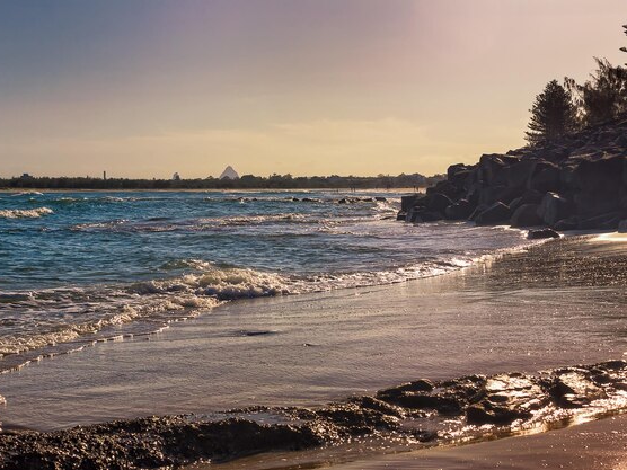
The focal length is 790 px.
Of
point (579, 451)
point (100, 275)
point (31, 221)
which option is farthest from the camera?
point (31, 221)

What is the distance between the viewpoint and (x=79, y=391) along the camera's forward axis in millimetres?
5952

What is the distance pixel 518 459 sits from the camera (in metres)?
3.91

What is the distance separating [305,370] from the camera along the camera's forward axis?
640 centimetres

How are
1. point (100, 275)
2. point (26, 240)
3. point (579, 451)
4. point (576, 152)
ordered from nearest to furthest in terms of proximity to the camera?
point (579, 451) < point (100, 275) < point (26, 240) < point (576, 152)

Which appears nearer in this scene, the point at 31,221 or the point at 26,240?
the point at 26,240

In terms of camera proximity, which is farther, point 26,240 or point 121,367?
point 26,240

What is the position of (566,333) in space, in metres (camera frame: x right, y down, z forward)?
(2.42, 0.94, 7.50)

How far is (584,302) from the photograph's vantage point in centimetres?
941

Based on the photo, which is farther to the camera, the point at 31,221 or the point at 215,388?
the point at 31,221

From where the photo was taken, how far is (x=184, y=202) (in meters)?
69.2

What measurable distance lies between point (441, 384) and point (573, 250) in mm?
12245

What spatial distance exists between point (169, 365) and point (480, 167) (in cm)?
3015

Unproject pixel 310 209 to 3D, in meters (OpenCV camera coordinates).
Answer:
(-0.20, -1.85, 55.94)

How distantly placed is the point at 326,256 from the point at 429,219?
1796cm

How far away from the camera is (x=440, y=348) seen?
7.07 m

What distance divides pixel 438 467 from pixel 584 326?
4481 mm

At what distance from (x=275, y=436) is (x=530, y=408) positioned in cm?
163

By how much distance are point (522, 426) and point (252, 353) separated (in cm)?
318

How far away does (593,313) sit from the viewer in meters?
8.55

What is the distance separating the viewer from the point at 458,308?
965 cm

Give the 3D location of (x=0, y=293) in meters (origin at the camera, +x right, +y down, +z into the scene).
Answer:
(-4.69, 0.88, 11.84)

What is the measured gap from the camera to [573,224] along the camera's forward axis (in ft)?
77.4
